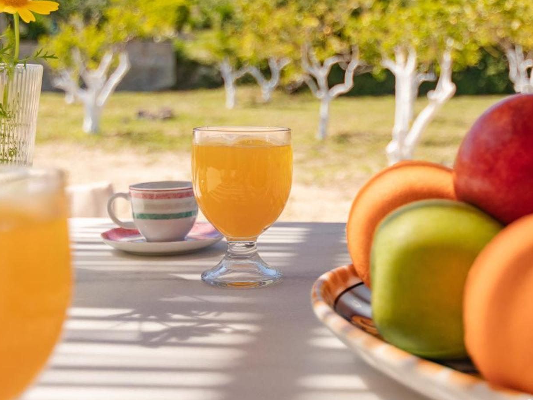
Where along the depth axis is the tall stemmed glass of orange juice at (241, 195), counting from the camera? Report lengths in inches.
36.1 in.

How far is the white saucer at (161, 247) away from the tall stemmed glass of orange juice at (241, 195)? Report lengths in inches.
5.4 in.

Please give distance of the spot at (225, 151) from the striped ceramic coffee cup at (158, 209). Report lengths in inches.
5.4 in.

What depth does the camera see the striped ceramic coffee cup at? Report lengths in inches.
40.3 in.

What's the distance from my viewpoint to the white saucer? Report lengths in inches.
40.1 in.

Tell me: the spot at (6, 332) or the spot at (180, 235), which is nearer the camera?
The spot at (6, 332).

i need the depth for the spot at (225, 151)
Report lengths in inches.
36.2 in.

